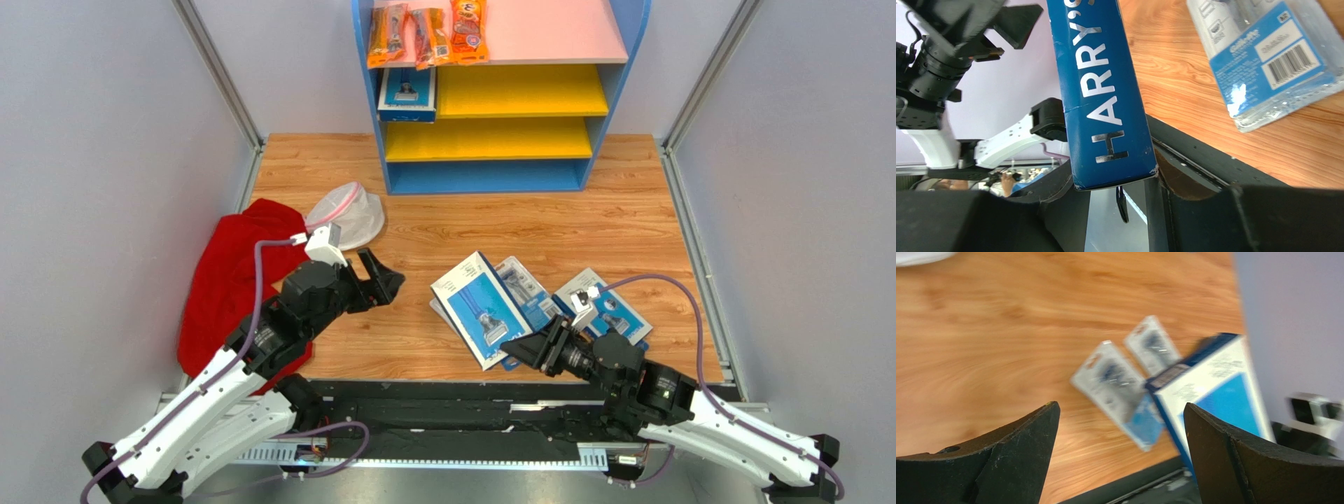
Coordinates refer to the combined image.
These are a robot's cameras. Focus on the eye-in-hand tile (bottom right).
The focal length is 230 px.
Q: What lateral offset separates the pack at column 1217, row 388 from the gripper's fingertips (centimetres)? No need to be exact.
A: 11 centimetres right
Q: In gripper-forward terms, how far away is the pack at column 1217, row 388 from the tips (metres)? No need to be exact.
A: about 0.08 metres
